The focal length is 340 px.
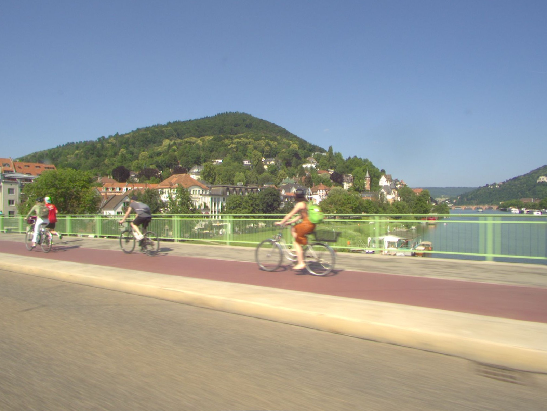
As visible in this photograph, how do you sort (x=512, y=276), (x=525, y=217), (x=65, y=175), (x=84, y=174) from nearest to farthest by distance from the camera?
(x=512, y=276), (x=525, y=217), (x=65, y=175), (x=84, y=174)

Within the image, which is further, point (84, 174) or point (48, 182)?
point (84, 174)

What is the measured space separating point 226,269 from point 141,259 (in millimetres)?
2838

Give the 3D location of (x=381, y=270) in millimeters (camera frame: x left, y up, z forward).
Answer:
(-2235, -1309, 7114)

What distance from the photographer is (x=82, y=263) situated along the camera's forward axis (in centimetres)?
831

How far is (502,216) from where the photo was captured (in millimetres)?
7882

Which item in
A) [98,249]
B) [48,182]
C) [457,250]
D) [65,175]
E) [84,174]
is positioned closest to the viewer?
[457,250]

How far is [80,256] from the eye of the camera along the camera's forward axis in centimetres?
927

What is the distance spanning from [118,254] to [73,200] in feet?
210

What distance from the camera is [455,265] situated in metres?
7.75

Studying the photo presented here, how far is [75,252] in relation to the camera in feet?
33.4

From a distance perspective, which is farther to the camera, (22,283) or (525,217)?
(525,217)

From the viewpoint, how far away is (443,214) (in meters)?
8.40

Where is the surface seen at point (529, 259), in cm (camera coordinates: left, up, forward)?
(-556, -113, 765)

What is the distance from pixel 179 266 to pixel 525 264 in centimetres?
774

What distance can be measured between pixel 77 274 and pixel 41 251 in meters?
4.78

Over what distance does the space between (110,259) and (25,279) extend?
1.99 meters

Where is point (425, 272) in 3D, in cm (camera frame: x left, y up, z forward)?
(-303, -129, 688)

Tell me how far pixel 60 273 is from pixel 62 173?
65.7 metres

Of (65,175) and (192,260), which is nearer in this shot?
(192,260)

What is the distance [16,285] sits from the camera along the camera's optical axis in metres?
6.72

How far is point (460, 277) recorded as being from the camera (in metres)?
6.46

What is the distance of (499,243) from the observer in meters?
7.89
